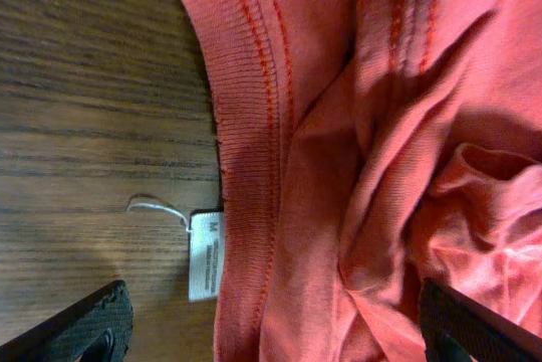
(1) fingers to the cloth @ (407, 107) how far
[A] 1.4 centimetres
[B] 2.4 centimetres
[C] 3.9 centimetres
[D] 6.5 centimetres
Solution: [D] 6.5 centimetres
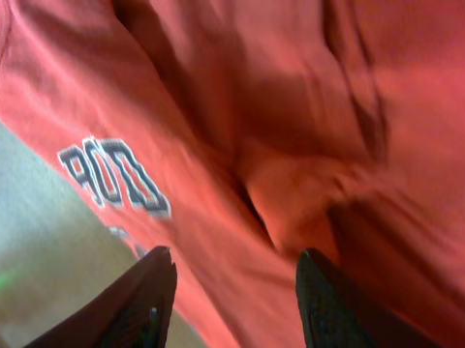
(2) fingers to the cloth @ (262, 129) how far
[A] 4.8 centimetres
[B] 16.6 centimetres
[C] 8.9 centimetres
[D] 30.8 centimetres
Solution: [C] 8.9 centimetres
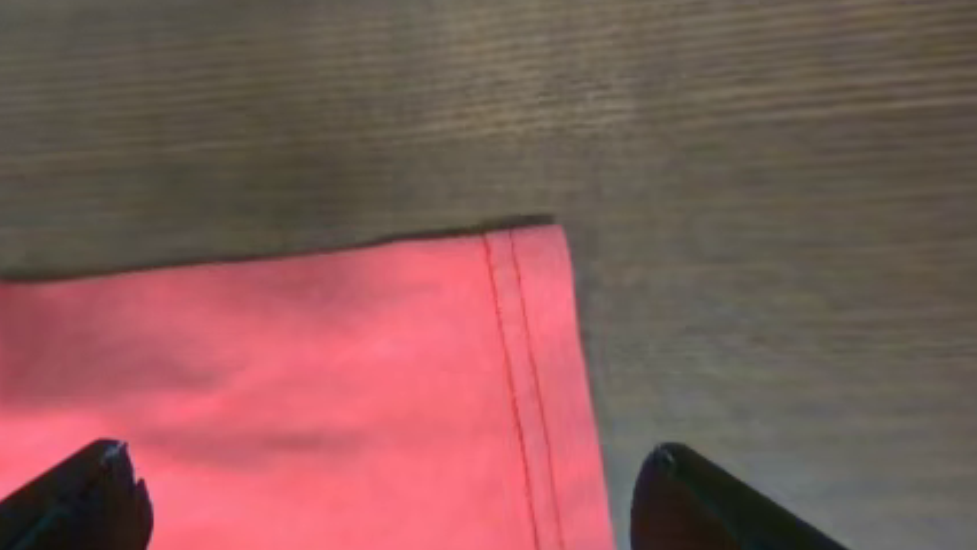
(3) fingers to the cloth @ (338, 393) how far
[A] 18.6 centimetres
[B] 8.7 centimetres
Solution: [B] 8.7 centimetres
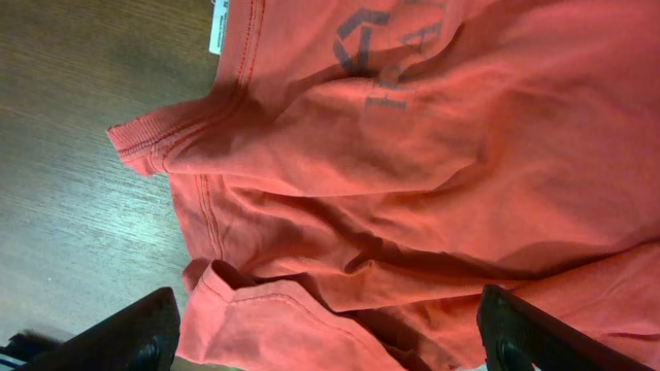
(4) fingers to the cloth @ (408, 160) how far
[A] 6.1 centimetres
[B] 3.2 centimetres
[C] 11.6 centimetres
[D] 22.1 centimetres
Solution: [C] 11.6 centimetres
